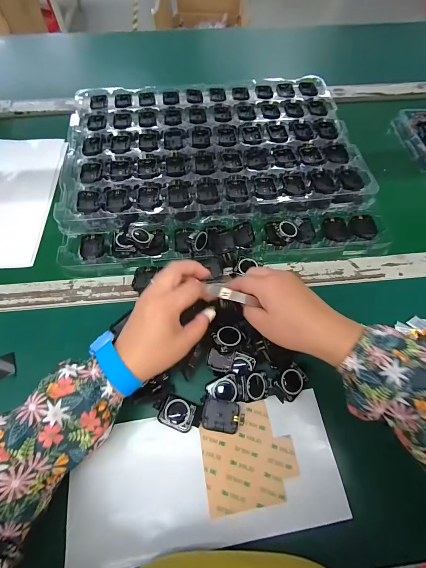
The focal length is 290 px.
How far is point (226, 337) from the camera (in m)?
0.34
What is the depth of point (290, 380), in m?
0.33
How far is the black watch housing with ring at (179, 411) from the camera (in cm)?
32.8
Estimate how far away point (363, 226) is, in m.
0.45
